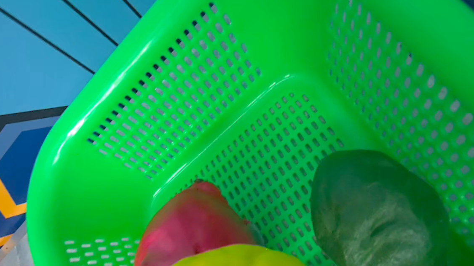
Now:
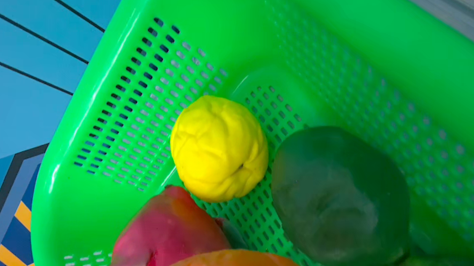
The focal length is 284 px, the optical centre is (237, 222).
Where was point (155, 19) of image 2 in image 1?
[210, 3]
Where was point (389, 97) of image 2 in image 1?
[469, 132]
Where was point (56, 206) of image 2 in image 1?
[59, 183]
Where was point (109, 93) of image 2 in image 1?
[144, 71]
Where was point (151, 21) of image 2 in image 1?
[205, 5]
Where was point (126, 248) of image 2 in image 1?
[164, 243]
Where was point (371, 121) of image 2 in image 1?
[423, 149]
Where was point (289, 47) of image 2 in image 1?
[344, 62]
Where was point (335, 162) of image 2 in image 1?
[397, 184]
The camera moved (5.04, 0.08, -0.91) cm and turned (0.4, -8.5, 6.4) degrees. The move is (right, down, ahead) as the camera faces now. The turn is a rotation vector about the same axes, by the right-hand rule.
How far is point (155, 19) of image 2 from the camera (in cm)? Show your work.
Match in image 1: (210, 3)
Lens distortion: small, but non-square pixels can throw off triangulation
Estimated depth ≈ 19.4 cm
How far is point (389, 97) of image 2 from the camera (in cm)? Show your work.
Match in image 1: (469, 132)
Lens distortion: small, but non-square pixels can throw off triangulation
Estimated depth ≈ 11.6 cm
